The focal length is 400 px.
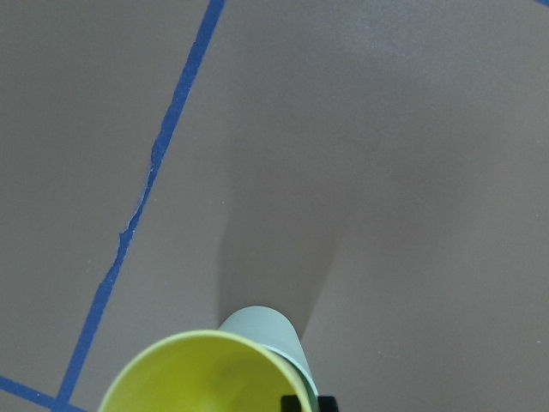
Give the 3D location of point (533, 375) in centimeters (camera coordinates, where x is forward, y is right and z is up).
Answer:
(29.1, 19.1, -12.7)

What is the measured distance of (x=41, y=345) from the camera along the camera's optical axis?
0.969ft

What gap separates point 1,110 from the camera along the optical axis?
0.900 feet

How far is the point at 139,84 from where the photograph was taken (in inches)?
10.65

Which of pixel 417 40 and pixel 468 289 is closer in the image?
pixel 417 40

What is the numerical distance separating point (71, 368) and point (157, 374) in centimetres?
15.4

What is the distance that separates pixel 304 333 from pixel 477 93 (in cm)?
20.7

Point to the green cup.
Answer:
[268, 330]

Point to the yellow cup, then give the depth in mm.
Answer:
(198, 378), 205 mm

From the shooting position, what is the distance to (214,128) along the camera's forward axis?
27.3 cm

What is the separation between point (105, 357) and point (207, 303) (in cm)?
8.8

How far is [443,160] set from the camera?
0.899 ft

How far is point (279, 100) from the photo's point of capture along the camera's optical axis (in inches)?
10.64

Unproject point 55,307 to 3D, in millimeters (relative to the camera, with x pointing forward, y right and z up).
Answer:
(292, -162, -76)

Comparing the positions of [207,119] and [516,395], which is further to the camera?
[516,395]

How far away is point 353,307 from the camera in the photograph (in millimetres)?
287

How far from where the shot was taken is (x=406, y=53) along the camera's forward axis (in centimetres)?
26.5

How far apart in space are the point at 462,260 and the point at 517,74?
0.434 feet
